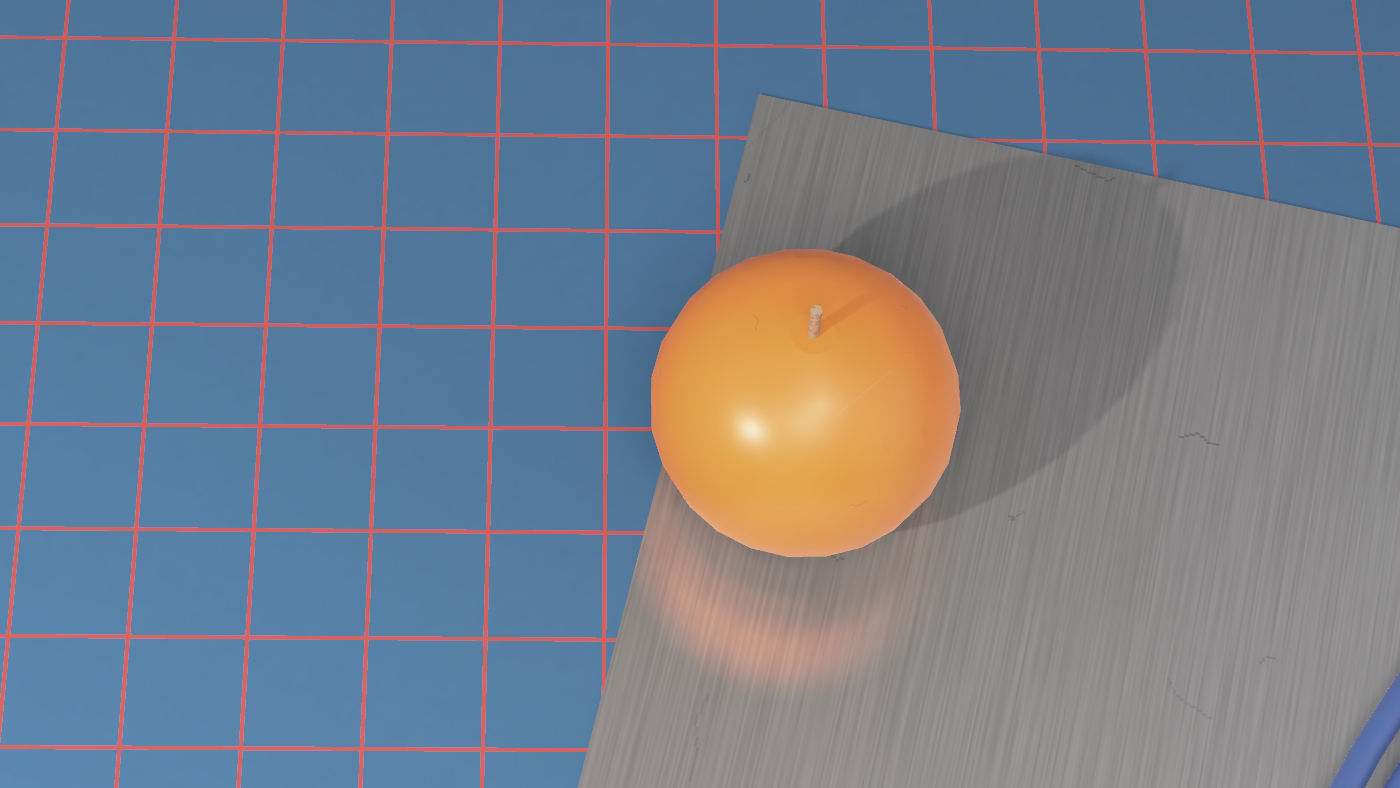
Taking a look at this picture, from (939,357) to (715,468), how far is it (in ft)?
0.177

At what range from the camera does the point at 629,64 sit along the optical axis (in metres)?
0.823

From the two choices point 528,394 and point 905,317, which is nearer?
point 905,317

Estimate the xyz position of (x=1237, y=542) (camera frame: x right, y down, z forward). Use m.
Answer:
(0.120, 0.033, 0.768)

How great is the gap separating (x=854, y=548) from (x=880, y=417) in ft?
0.127

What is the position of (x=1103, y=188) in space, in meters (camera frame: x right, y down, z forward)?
(0.095, -0.049, 0.810)

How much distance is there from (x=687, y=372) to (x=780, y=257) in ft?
0.111

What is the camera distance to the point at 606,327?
789mm

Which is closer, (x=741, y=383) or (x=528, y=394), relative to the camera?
(x=741, y=383)

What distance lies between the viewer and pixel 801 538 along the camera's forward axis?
2.392ft

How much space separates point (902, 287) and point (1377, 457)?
0.124m

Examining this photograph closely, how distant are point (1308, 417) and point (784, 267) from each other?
0.445ft

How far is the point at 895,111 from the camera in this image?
0.819 metres

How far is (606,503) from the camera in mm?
768

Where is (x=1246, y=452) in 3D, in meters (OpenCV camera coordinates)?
(0.124, 0.013, 0.778)

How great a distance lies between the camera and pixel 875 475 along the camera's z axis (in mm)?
720

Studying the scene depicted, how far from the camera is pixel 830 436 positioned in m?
0.714

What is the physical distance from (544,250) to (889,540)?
4.25 inches

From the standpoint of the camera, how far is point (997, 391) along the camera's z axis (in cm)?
78.4

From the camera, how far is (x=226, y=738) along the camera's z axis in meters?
0.739
